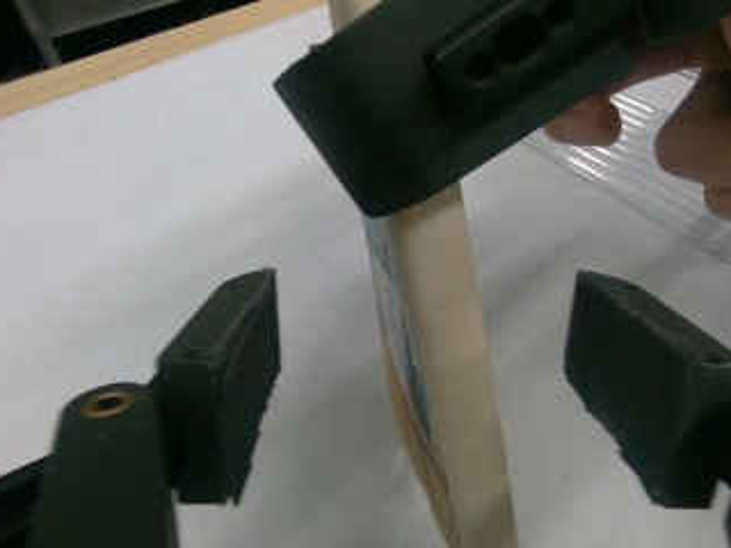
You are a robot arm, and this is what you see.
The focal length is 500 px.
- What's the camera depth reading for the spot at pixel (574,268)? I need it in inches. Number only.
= 8.9
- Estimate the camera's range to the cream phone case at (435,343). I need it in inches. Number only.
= 3.5
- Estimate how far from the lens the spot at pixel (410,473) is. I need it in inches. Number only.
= 6.8
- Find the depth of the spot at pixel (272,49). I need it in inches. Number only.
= 14.9
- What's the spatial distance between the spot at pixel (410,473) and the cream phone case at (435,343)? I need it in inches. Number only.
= 3.9
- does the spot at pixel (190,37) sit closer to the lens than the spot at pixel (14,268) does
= no
